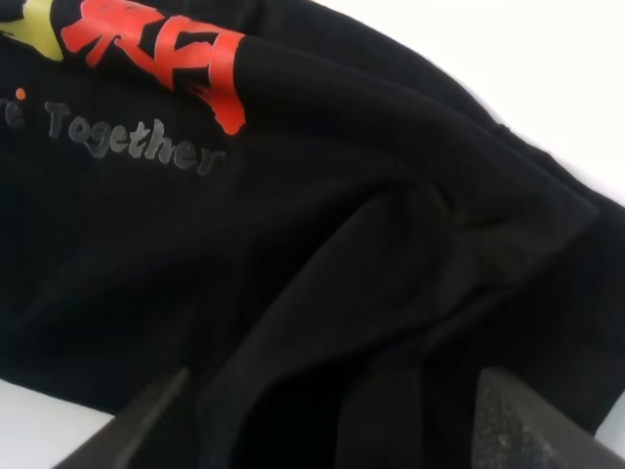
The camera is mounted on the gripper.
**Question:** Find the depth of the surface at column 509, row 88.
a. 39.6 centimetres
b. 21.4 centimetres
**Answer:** b

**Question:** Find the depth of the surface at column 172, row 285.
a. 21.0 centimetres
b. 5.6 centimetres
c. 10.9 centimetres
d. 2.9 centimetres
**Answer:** a

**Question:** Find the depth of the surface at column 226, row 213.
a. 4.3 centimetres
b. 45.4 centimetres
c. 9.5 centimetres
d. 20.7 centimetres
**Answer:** d

